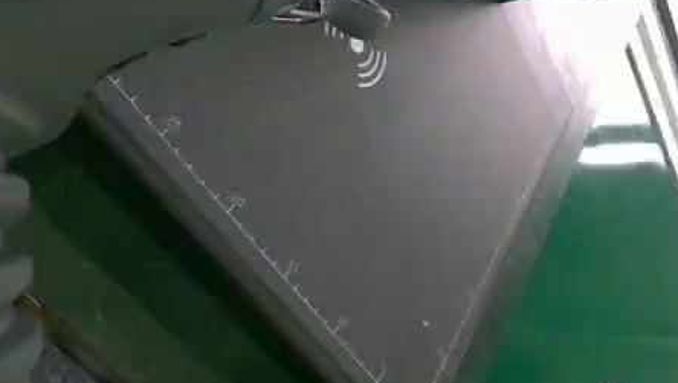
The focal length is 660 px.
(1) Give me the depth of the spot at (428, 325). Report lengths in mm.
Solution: 417
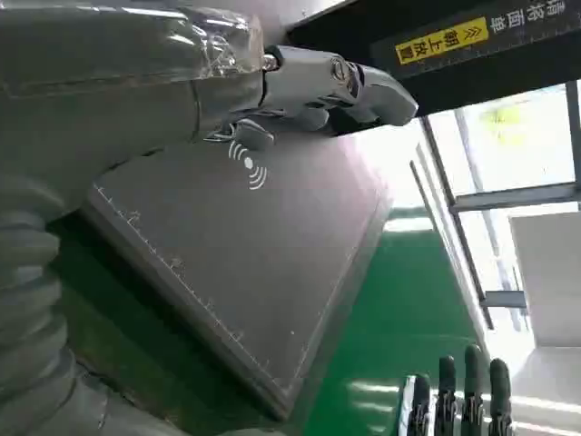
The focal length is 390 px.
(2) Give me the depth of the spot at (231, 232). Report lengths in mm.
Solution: 353
